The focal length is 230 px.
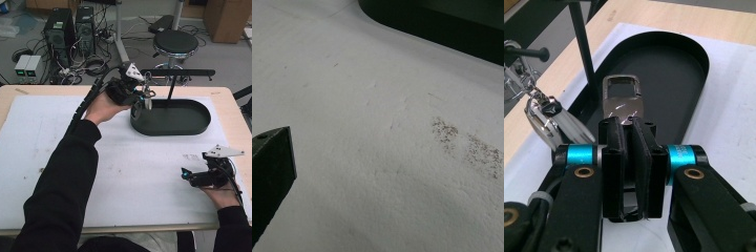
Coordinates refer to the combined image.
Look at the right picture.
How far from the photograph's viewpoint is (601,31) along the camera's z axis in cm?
48.2

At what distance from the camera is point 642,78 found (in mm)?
371

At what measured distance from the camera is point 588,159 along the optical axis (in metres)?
0.09

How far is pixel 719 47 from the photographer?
1.293 feet

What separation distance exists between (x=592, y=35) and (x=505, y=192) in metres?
0.35

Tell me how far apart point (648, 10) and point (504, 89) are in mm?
1049

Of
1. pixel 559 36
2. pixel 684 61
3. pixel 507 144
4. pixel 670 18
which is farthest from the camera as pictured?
pixel 559 36

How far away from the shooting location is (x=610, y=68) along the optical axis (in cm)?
38.2

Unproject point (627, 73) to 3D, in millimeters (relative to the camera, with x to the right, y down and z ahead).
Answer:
(-5, -87, 385)

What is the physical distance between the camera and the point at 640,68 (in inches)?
15.07

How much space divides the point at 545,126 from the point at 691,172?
0.15 metres

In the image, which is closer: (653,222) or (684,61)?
(653,222)

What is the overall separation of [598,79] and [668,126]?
0.13 m

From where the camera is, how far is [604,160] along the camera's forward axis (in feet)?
0.27

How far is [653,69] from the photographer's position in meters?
0.38

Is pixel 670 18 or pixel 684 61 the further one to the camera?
pixel 670 18

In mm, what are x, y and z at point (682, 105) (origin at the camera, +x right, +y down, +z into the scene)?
(74, -29, 335)

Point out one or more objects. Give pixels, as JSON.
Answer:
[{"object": "metal clasp", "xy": [622, 100]}]
